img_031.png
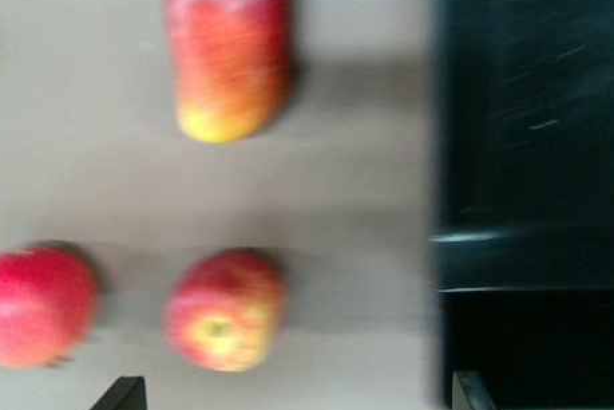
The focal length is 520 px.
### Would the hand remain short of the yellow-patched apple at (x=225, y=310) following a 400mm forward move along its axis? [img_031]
Nope

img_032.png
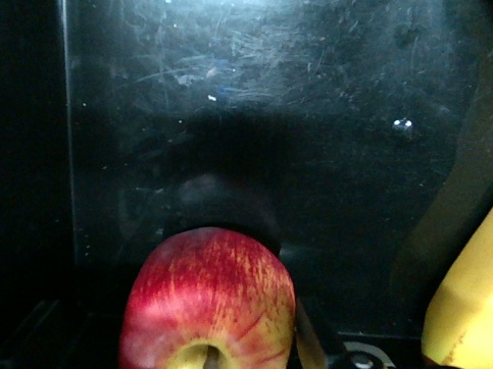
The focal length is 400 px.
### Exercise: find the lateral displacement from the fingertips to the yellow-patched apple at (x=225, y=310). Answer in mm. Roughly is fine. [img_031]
Just about 56mm left.

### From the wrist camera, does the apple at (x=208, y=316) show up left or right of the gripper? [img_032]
That's right.

